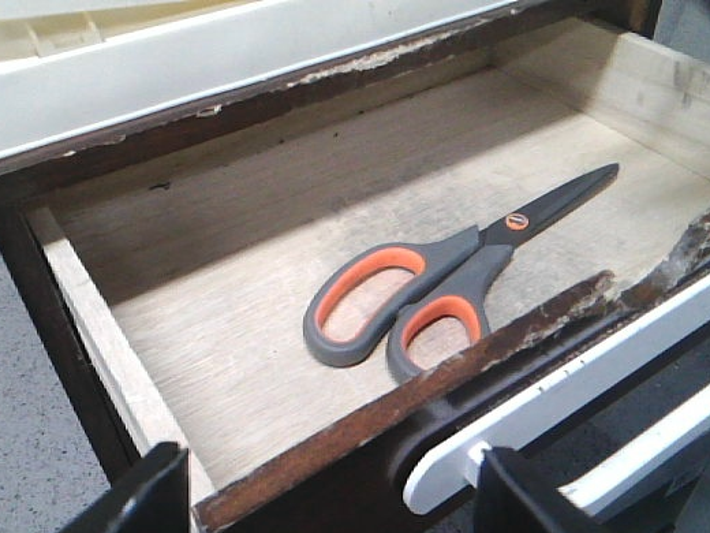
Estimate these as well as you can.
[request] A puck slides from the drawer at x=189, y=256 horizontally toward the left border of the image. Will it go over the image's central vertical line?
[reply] No
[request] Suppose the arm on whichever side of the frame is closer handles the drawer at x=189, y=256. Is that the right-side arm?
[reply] No
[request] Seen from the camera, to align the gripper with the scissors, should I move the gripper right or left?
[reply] Right
